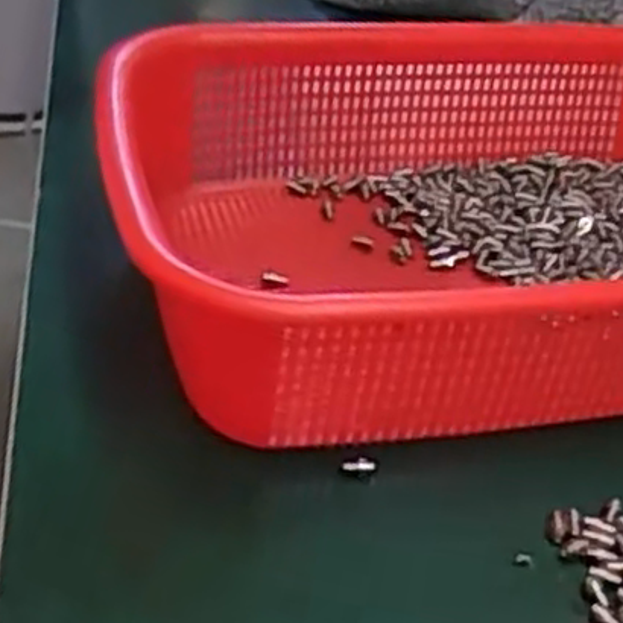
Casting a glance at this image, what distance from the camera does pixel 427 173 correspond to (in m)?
0.483

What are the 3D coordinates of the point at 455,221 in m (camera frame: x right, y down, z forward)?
(0.063, -0.040, 0.452)

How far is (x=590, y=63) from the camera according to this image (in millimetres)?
480

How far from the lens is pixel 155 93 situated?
0.437m

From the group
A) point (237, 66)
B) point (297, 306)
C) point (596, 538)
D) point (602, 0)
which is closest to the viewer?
point (297, 306)

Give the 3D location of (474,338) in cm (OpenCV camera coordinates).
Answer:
(4.9, 0.8, 31.0)

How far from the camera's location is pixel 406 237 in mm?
448

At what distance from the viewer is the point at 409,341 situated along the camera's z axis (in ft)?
1.005

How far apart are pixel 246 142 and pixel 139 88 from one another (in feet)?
0.185

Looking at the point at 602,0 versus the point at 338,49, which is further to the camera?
the point at 602,0

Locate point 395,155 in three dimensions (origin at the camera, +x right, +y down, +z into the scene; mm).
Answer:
(40, -75, 494)

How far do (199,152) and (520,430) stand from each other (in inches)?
7.68

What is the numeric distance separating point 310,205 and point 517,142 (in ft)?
0.359

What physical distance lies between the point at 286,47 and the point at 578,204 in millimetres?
149

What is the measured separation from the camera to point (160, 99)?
0.439 metres

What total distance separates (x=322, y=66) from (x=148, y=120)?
8.1 centimetres

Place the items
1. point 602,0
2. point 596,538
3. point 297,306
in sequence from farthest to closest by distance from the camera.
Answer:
point 602,0, point 596,538, point 297,306

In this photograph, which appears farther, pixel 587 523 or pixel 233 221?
pixel 233 221

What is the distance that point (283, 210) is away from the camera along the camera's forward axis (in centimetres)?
46.8

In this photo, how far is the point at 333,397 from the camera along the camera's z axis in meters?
0.321

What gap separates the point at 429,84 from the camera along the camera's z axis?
0.474 m

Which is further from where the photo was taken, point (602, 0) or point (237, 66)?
point (602, 0)

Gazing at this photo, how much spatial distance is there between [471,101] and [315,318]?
23.2cm
